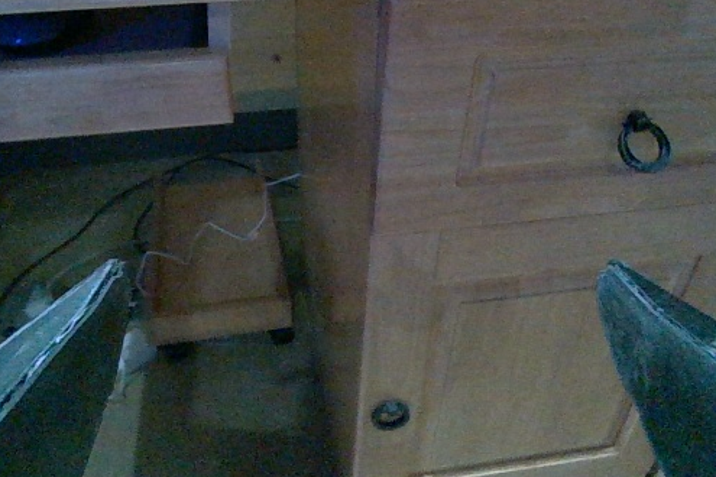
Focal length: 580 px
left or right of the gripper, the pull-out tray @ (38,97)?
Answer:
Left.
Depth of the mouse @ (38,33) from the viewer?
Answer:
About 33.6 centimeters.
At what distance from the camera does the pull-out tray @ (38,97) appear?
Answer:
About 33.6 centimeters.
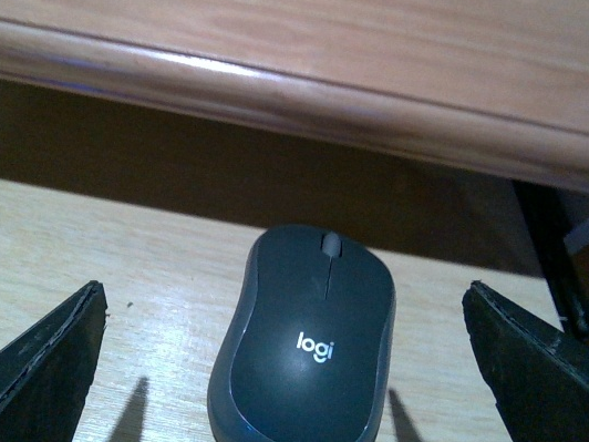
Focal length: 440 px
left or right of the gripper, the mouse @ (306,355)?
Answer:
Right.
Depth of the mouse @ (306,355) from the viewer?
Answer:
About 13.5 centimeters.
